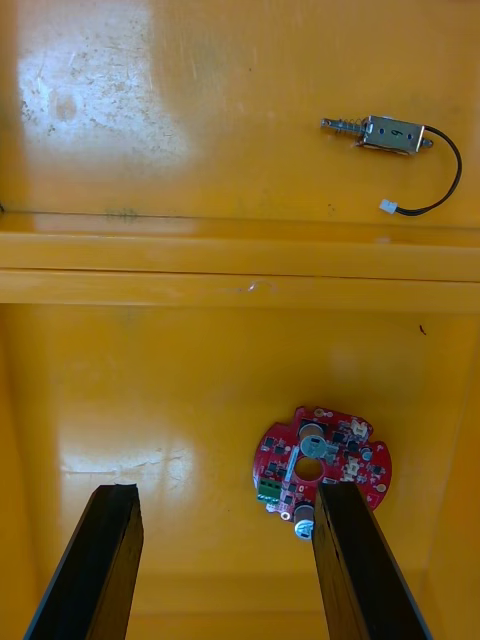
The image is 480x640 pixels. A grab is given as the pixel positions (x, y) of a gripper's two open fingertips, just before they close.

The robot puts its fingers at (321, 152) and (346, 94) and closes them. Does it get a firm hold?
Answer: Yes

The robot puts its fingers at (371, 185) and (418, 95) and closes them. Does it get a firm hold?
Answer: Yes

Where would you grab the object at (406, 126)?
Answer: [[357, 168], [375, 97]]

